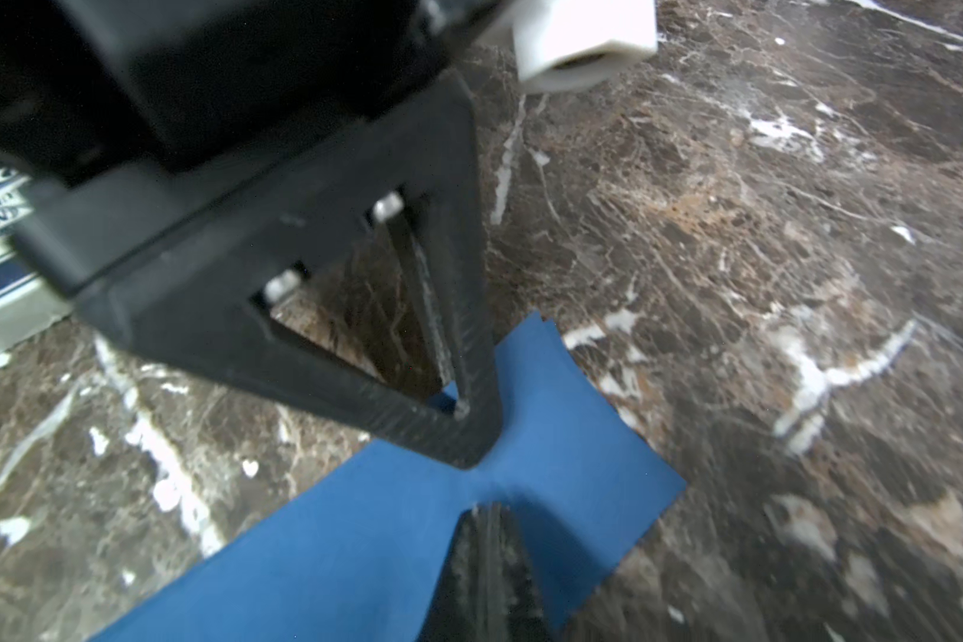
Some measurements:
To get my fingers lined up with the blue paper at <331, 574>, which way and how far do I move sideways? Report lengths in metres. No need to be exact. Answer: Left 0.04 metres
